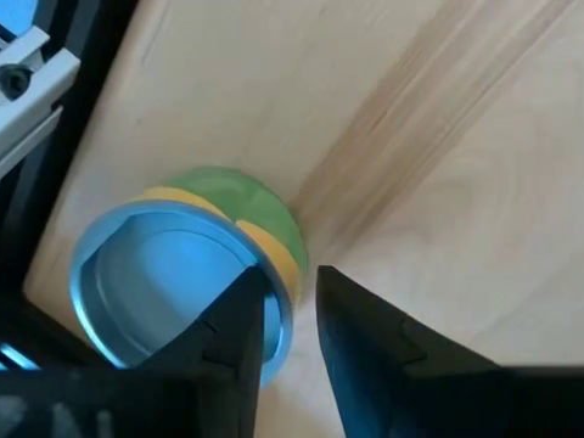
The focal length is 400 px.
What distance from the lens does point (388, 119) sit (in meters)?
0.11

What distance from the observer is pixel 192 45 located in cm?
11.3

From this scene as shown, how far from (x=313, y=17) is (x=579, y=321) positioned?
4.46 inches

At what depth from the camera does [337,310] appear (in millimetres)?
88

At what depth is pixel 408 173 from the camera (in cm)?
11.3

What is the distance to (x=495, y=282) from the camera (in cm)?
12.0

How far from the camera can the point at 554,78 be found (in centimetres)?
9.9

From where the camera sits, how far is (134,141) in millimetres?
127

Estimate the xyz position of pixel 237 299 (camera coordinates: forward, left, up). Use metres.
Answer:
(0.080, 0.011, -0.016)

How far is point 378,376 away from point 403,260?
0.05m

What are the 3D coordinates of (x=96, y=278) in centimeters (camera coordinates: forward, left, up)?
(11.3, 5.9, -1.8)

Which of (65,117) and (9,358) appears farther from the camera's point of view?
(9,358)

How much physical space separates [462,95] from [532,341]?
7.7 centimetres

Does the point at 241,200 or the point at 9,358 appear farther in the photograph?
the point at 9,358

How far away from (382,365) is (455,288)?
62 millimetres

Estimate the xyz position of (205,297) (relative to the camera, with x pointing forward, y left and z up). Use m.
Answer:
(0.117, 0.026, -0.024)

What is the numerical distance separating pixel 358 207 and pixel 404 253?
20 mm

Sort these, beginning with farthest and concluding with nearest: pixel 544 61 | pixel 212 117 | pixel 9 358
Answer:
pixel 9 358, pixel 212 117, pixel 544 61

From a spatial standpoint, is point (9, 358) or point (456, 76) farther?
point (9, 358)

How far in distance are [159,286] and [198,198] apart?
0.03 m

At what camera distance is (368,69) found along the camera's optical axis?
106 mm

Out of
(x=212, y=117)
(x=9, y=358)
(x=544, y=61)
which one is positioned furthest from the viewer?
(x=9, y=358)

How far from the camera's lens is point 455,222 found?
116 millimetres
